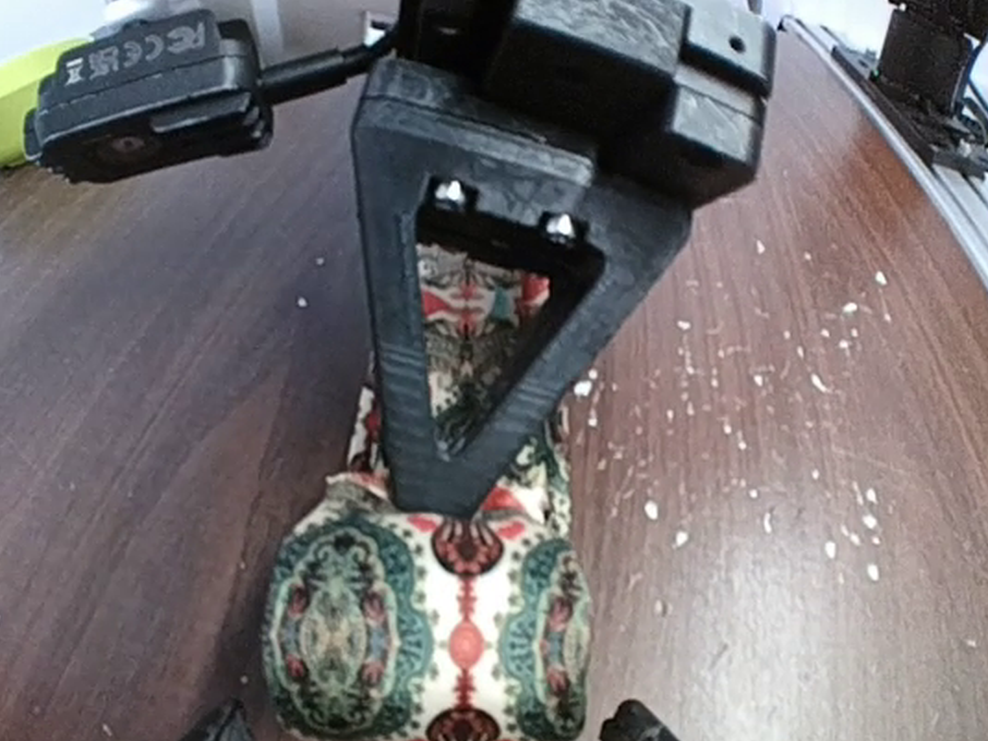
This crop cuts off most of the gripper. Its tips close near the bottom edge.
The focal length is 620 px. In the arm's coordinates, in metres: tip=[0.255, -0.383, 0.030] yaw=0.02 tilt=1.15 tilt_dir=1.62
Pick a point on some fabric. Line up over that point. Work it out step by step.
Fabric: pixel (425, 631)
Going straight down, the gripper lands at: (428, 736)
Error right in the picture ≈ 0.000 m
Error up in the picture ≈ 0.014 m
Picture right, in the arm's axes = (cos(yaw), sin(yaw)) = (cos(0.02), sin(0.02)) = (1.000, 0.020)
Picture up, in the arm's axes = (-sin(yaw), cos(yaw)) = (-0.020, 1.000)
Move = error right × picture right + error up × picture up = 0.000 × (1.000, 0.020) + 0.014 × (-0.020, 1.000) = (0.000, 0.014) m
Goal = tip + move = (0.255, -0.383) + (0.000, 0.014) = (0.255, -0.369) m
Length of the move = √(0.000² + 0.014²) = 0.014 m
Lined up already (within 0.02 m)? 0.014 < 0.02, so yes
